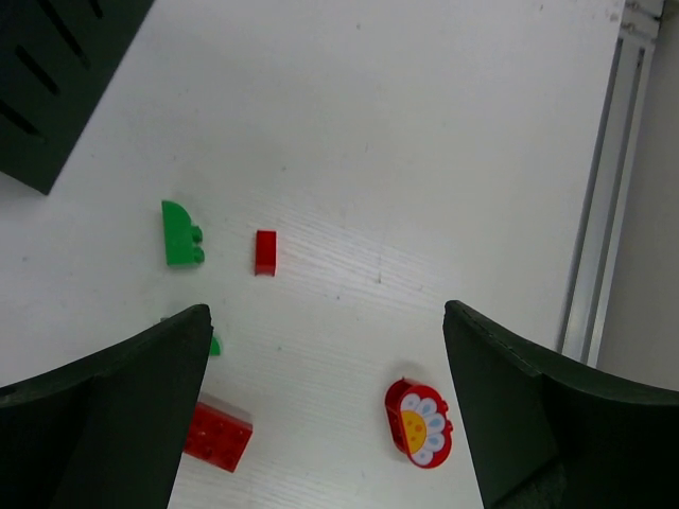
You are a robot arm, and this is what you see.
Okay, and how long is the green lego at pixel 183,233? Give it in millimeters.
43 mm
For my lab report, what is the width of the green lego at pixel 183,233? Give it in millimeters.
25 mm
distance camera the green lego at pixel 183,233
Give it in millimeters.
299 mm
